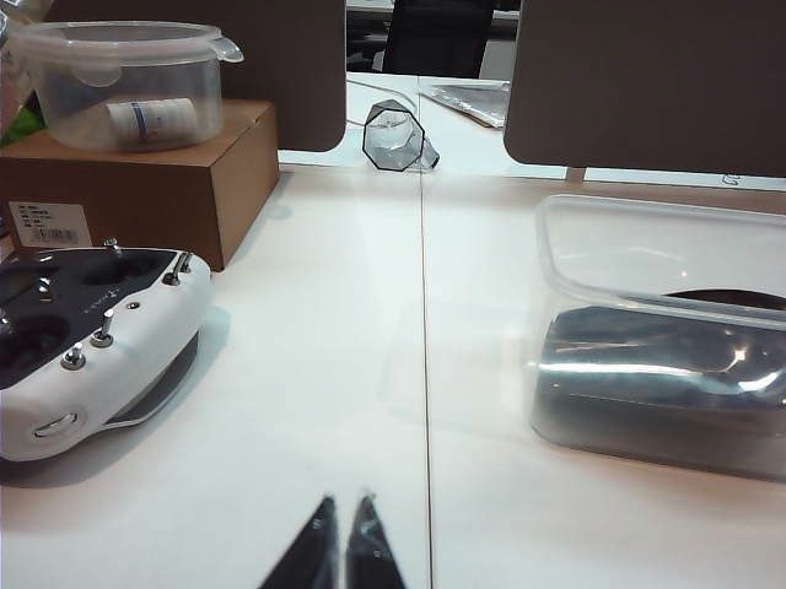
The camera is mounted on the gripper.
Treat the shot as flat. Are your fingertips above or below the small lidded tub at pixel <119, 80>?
below
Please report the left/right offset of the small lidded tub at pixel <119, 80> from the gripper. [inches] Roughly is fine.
8 left
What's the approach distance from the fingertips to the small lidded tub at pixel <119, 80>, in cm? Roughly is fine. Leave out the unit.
36
